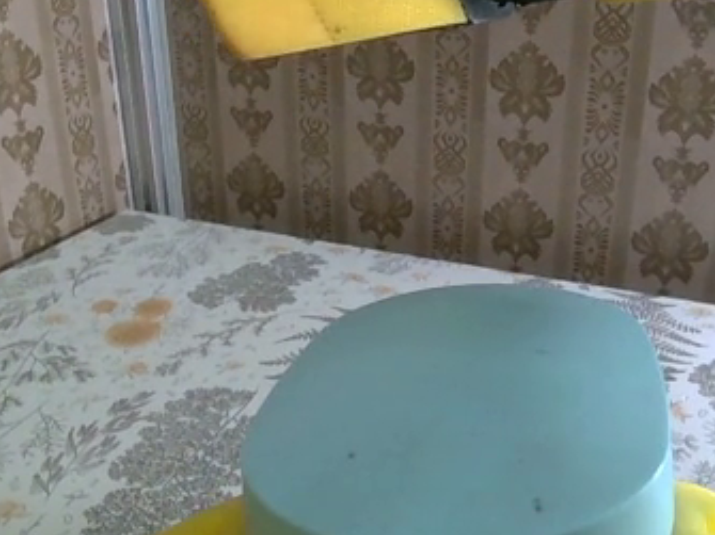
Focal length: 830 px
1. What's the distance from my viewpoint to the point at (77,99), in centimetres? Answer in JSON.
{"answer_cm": 82.4}
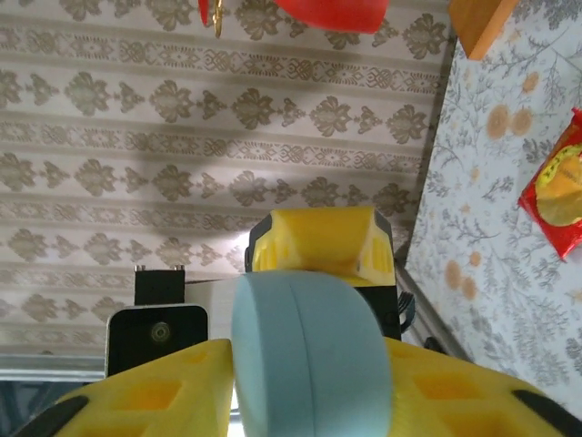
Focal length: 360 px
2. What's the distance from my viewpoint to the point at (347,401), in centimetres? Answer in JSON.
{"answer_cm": 6.3}
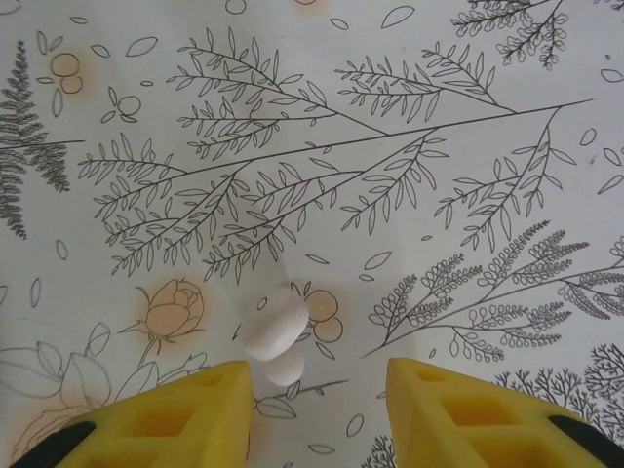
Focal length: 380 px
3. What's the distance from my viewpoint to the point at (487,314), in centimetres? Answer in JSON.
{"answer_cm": 11.6}
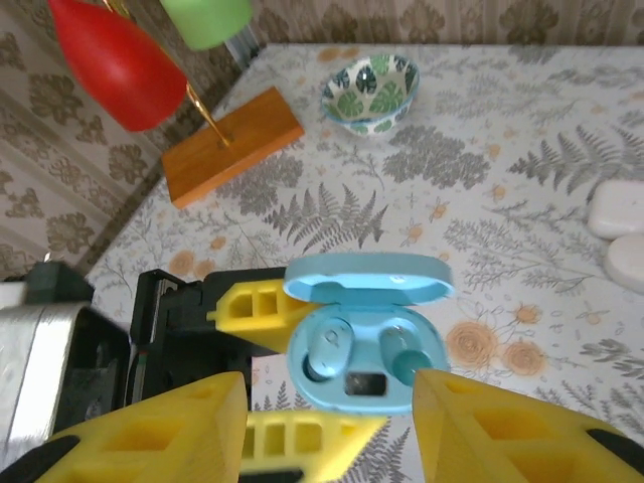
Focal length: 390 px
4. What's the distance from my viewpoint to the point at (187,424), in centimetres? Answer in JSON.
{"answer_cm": 6.8}
